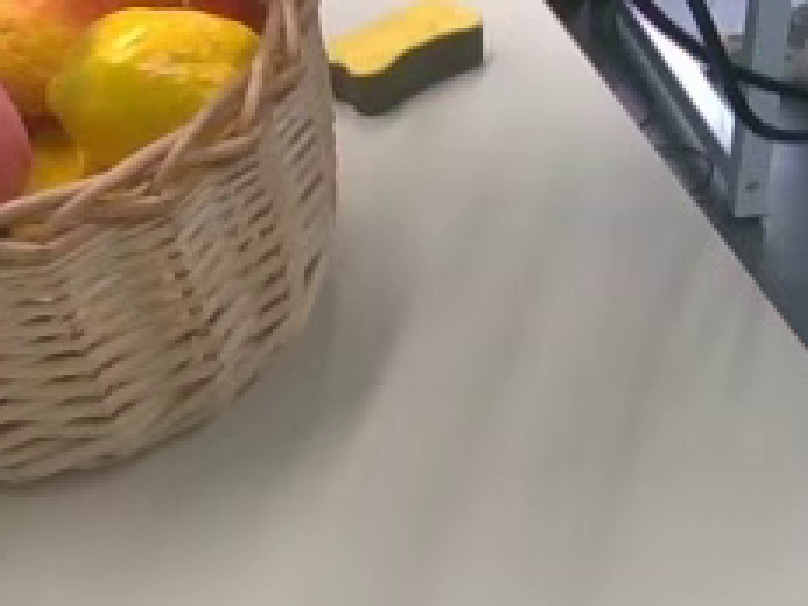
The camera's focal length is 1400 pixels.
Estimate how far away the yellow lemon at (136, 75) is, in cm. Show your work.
Real size ≈ 6.2 cm
Opposite edges: (60, 121), (229, 21)
Size in pixels = √((229 − 60)² + (121 − 21)²) = 196 px
Depth = focal length × real size / size in pixels = 1400 × 6.2 / 196 = 44.3 cm
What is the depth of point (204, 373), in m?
0.408
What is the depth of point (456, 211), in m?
0.535
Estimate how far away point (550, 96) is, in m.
0.606
